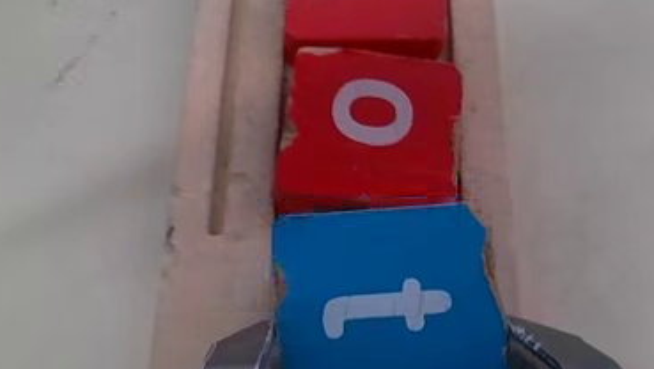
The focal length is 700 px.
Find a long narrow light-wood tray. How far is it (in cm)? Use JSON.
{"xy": [217, 288], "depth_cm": 11.4}
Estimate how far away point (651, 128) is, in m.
0.132
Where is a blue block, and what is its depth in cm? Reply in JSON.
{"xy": [390, 318], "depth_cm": 9.5}
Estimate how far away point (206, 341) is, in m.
0.111
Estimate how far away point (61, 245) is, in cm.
12.6
